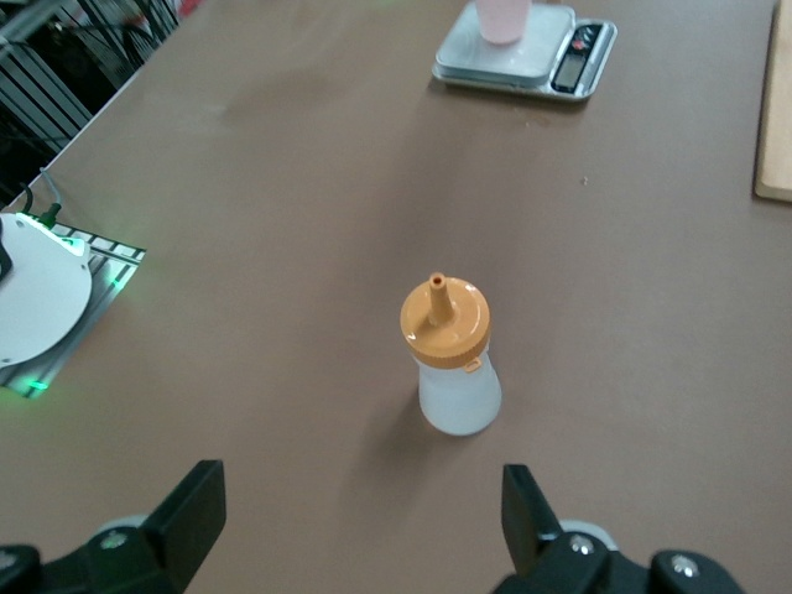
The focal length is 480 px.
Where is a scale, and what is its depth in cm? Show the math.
Pixel: (557, 61)
Endpoints: (447, 36), (607, 59)
Apparent size = sqrt((607 - 447)^2 + (59 - 36)^2) = 162 px
Actual size ≈ 20.2 cm
Depth = focal length * actual size / apparent size = 480 * 20.2 / 162 = 59.9 cm
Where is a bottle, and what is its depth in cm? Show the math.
Pixel: (447, 312)
Endpoints: (417, 362), (488, 345)
Apparent size = sqrt((488 - 417)^2 + (362 - 345)^2) = 73 px
Actual size ≈ 4.3 cm
Depth = focal length * actual size / apparent size = 480 * 4.3 / 73 = 28.3 cm
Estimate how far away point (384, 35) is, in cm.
71.1
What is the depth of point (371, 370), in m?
0.443
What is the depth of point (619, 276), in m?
0.448
